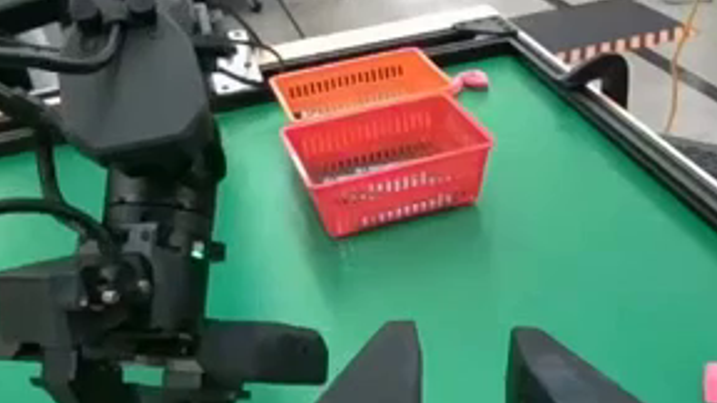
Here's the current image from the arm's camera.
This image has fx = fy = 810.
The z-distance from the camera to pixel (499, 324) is 52.9 cm.
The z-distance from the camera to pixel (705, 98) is 249.6 cm.
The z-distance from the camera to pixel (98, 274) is 36.6 cm.
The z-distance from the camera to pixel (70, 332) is 39.1 cm.
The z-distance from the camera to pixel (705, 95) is 251.3 cm.
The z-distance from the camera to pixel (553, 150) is 71.0 cm.
